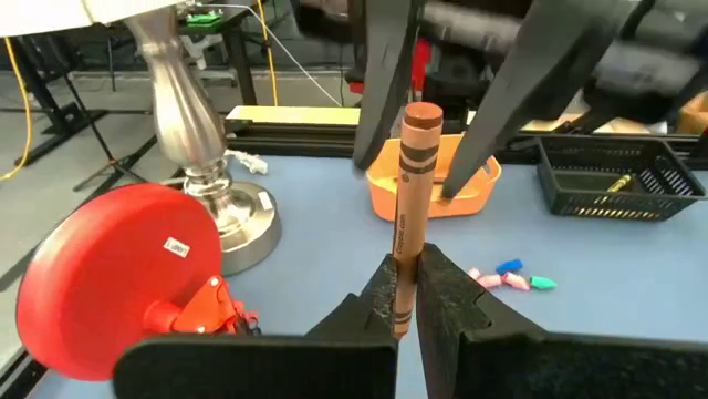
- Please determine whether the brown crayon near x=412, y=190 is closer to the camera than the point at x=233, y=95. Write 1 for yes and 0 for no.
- 1
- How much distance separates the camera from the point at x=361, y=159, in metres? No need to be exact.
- About 0.13 meters
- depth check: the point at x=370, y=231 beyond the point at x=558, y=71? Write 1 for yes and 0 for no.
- 1
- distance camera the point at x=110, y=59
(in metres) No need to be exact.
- About 3.06 meters
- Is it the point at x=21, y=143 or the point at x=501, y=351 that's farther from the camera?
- The point at x=21, y=143
